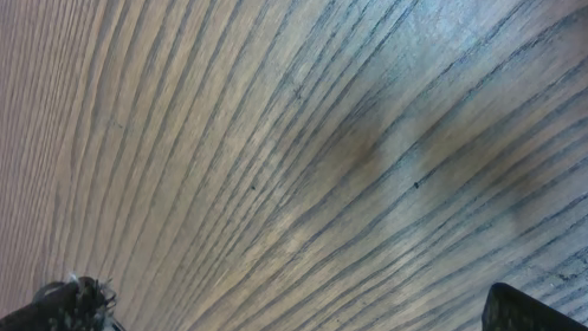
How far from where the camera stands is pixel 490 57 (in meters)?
0.109

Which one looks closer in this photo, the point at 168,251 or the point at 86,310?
the point at 86,310

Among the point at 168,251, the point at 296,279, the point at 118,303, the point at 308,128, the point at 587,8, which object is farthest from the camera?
the point at 118,303

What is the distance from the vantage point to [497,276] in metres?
0.129

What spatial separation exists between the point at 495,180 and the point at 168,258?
0.169 meters

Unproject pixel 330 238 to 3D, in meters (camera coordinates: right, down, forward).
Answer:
(0.015, 0.030, 0.157)

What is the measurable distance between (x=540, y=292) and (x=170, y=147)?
160 mm

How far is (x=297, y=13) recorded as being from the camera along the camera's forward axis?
0.432 feet

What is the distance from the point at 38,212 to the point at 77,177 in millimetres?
66

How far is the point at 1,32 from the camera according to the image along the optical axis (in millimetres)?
219

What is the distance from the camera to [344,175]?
0.144 m

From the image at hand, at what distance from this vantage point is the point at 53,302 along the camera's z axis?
8.0 centimetres

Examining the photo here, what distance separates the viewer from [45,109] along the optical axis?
223 millimetres

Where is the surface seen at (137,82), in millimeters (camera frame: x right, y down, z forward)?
(-73, -39, 180)

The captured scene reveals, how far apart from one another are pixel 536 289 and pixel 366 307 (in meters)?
0.064

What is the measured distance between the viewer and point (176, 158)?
7.25 inches

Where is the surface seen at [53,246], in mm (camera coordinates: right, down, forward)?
(-170, 57, 274)

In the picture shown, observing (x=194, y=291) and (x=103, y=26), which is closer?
(x=103, y=26)

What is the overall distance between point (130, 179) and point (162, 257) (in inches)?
1.85

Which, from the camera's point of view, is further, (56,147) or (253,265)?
(56,147)

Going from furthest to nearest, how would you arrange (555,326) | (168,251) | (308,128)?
(168,251) > (308,128) > (555,326)

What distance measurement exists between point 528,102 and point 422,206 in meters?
0.047

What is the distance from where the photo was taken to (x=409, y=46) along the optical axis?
0.118 m
